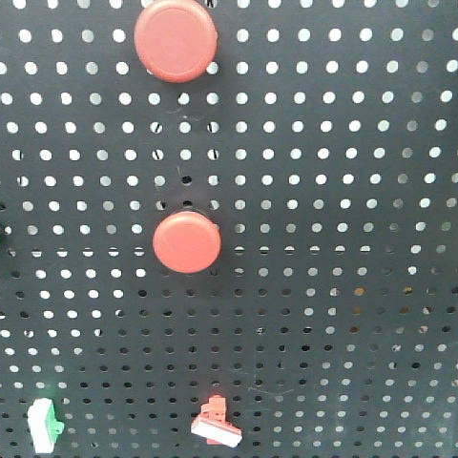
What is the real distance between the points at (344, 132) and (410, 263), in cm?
10.1
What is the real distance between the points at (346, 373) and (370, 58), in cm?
21.7
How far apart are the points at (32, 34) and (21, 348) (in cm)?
20.8
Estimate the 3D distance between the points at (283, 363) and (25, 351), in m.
0.183
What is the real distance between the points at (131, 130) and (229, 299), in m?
0.125
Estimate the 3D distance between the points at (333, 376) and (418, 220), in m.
0.131
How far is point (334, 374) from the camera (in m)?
0.343
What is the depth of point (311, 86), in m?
0.253
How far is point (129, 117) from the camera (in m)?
0.259
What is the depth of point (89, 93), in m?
0.254
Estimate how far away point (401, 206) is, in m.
0.285
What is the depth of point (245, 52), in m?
0.246
